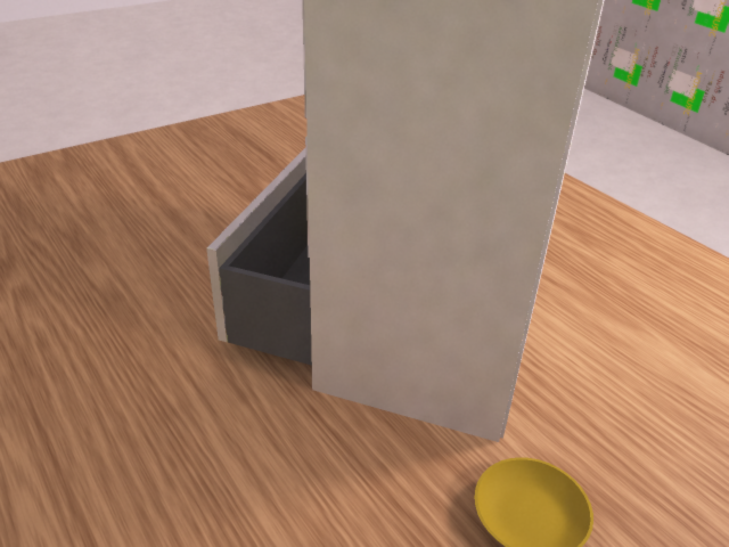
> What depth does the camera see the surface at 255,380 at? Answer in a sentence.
The estimated depth of the surface at 255,380 from the camera is 32.0 in.
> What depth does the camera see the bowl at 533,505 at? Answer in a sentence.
The estimated depth of the bowl at 533,505 from the camera is 26.7 in.
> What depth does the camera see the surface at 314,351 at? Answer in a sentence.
The estimated depth of the surface at 314,351 from the camera is 30.1 in.
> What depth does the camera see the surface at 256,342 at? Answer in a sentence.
The estimated depth of the surface at 256,342 from the camera is 32.5 in.
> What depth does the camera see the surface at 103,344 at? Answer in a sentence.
The estimated depth of the surface at 103,344 from the camera is 33.6 in.
